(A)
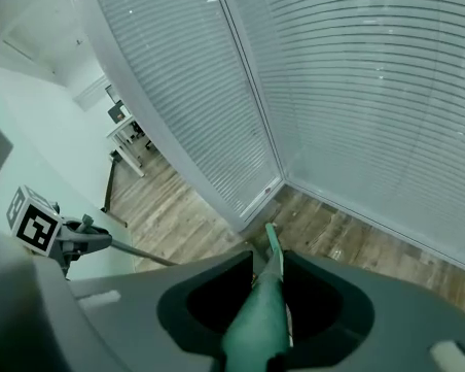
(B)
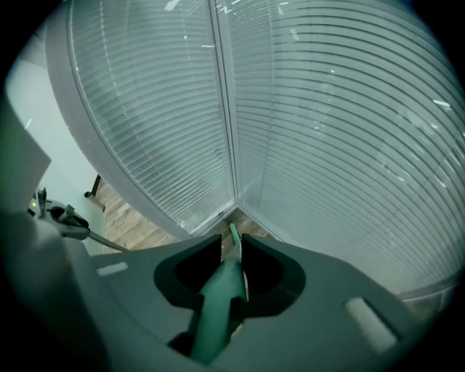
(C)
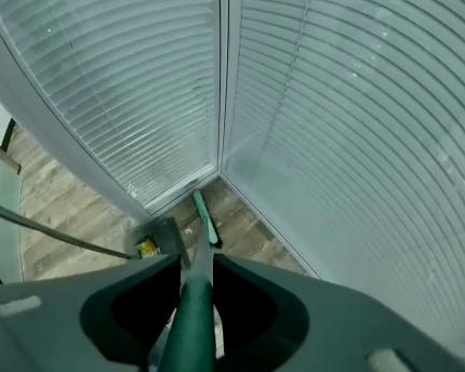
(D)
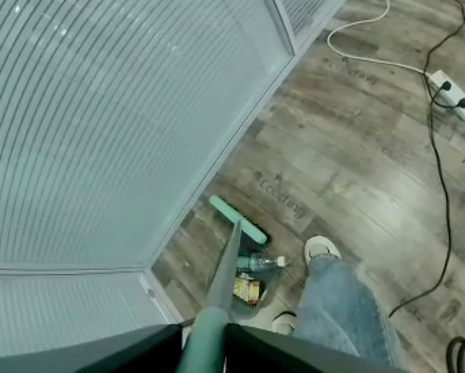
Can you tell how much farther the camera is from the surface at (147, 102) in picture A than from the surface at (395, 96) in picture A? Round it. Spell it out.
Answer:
Eight inches
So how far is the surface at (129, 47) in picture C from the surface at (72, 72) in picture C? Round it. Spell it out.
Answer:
Five inches
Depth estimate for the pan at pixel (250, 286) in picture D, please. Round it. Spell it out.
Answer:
Twenty-seven inches
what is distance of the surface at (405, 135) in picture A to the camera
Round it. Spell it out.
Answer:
Ten inches
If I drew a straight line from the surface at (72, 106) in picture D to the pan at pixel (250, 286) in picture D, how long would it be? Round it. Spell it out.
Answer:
Thirty-one inches
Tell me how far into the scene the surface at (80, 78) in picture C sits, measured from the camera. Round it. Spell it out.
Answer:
Seven inches
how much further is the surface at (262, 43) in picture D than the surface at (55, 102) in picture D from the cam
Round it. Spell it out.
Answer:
Fifteen inches
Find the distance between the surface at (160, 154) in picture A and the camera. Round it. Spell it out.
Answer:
One hundred inches
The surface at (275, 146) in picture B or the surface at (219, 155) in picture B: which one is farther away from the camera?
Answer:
The surface at (219, 155) in picture B
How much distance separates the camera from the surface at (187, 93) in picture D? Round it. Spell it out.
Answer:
Twenty-six inches
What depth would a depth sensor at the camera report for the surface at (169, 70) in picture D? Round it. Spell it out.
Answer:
Twenty-two inches
